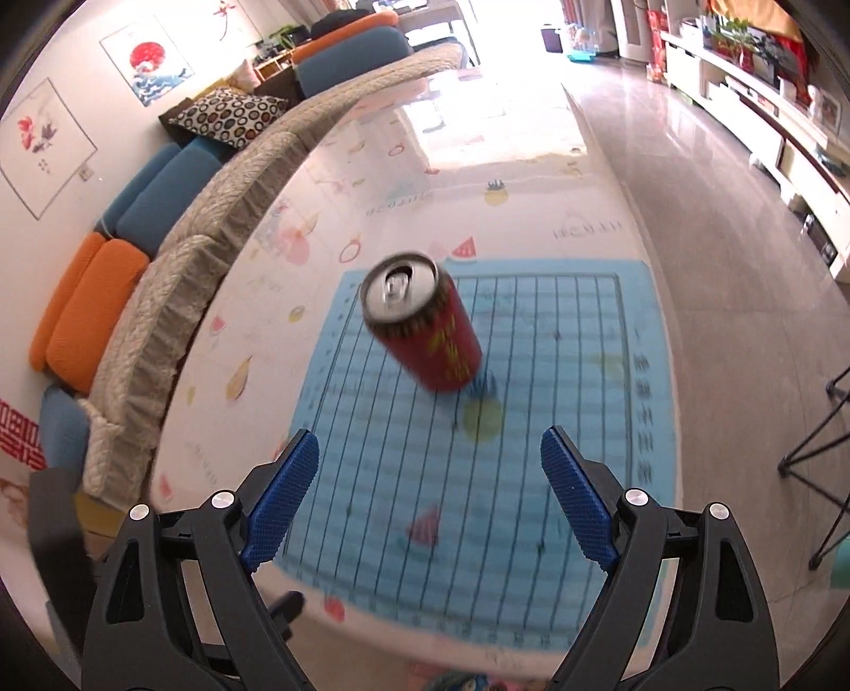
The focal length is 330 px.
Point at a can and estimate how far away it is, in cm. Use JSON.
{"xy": [411, 303], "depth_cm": 19.0}
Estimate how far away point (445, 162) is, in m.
0.472
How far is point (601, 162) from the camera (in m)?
0.365
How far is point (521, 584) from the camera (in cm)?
18.4
